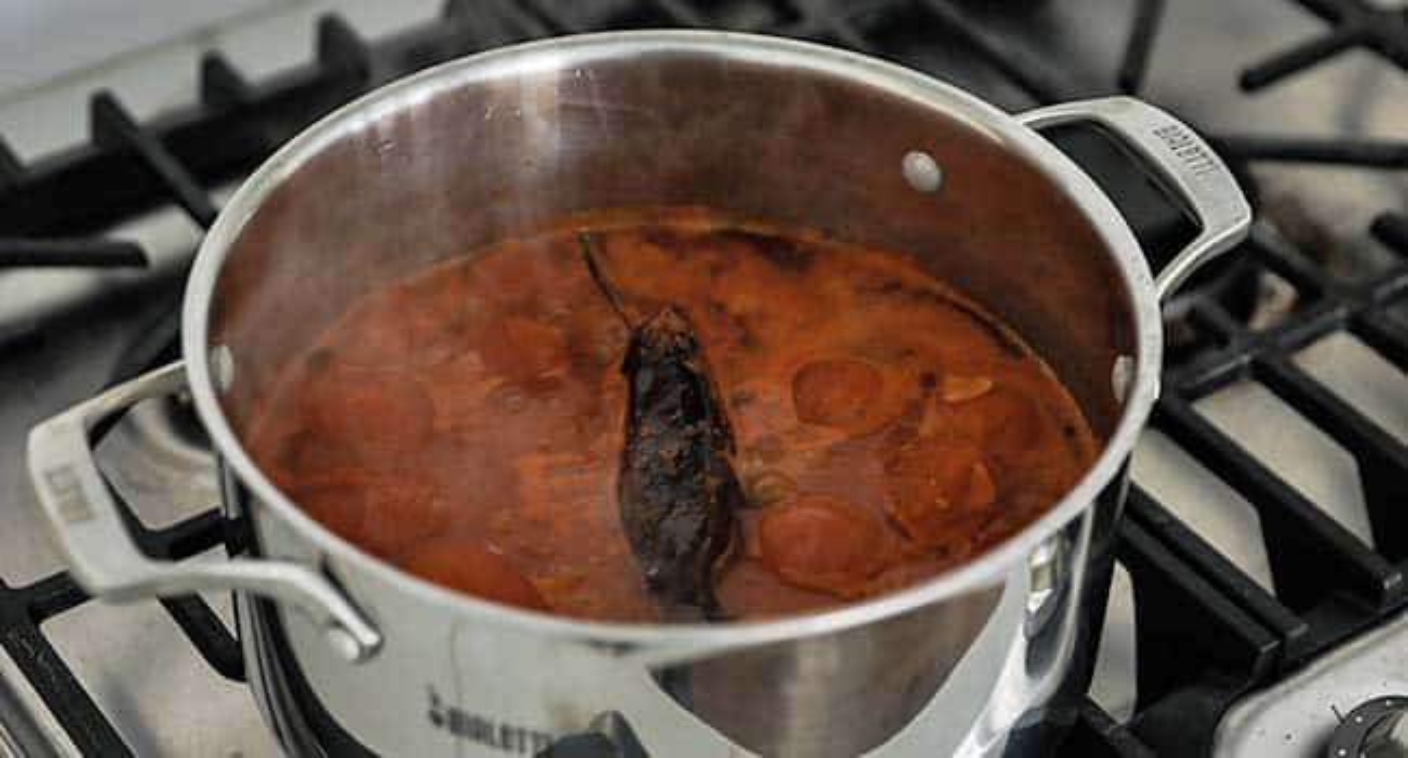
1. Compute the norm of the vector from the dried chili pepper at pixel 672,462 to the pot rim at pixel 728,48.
Taking depth into account, the dried chili pepper at pixel 672,462 and the pot rim at pixel 728,48 are 11.9 centimeters apart.
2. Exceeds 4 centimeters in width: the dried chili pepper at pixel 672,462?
no
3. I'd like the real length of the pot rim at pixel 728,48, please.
Judging from the image, the pot rim at pixel 728,48 is about 23.9 centimeters long.
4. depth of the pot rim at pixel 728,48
The range from the camera to the pot rim at pixel 728,48 is 88.8 centimeters.
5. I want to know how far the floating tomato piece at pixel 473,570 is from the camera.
The floating tomato piece at pixel 473,570 appears at a camera distance of 80.2 centimeters.
